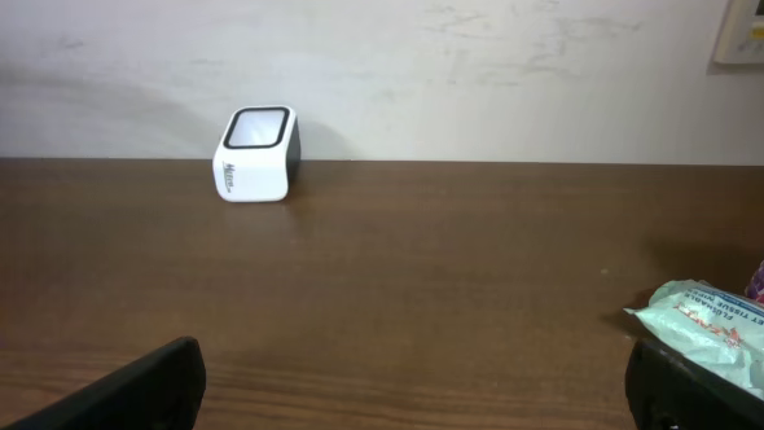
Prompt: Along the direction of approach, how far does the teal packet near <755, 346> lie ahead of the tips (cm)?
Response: About 14.1 cm.

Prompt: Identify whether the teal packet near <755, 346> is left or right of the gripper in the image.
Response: Right for the teal packet near <755, 346>.

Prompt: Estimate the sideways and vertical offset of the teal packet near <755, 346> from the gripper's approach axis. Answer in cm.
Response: You'd move 22.6 cm right and 12.6 cm down.

